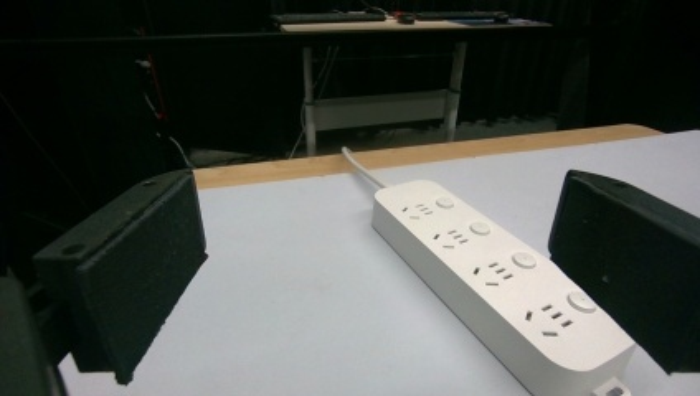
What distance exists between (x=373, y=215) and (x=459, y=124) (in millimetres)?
2510

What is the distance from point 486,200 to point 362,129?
2144 mm

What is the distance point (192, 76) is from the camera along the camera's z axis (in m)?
1.869

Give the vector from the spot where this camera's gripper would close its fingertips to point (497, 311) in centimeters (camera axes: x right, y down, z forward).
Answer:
(7.6, 6.4, 9.6)

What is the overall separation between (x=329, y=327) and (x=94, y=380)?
135mm

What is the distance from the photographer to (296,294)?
0.849ft

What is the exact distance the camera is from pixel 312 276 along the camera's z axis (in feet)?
0.902

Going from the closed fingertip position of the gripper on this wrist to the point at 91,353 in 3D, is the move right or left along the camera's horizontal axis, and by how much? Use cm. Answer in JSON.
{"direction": "left", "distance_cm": 6.1}

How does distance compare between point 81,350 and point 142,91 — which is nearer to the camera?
point 81,350

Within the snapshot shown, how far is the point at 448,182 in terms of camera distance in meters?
0.411

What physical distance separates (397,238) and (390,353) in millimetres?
101

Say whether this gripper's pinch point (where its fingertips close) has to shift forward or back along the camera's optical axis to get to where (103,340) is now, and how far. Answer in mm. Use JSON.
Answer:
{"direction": "back", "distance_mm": 42}

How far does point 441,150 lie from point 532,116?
8.492 feet

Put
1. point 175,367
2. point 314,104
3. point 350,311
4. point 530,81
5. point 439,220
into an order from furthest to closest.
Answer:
point 530,81
point 314,104
point 439,220
point 350,311
point 175,367

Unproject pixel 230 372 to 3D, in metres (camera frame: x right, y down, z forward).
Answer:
(-0.069, 0.100, 0.205)

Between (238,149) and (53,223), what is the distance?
1041 mm

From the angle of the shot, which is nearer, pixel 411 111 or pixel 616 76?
pixel 616 76

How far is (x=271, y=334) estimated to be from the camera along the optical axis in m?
0.228

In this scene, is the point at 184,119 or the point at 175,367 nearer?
the point at 175,367

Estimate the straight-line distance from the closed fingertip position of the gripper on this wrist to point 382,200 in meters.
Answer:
0.206

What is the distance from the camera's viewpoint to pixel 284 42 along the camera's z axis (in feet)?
3.334

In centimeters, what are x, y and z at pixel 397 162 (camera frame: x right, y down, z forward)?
(6.4, -4.9, 48.8)

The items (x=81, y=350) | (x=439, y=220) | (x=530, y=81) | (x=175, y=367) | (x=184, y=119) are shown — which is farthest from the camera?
(x=530, y=81)

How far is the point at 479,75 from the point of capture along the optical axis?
2517mm

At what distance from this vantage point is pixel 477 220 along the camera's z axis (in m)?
0.288

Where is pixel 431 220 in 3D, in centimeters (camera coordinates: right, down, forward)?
(6.6, 1.8, 28.9)

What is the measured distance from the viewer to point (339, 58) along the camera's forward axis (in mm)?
2149
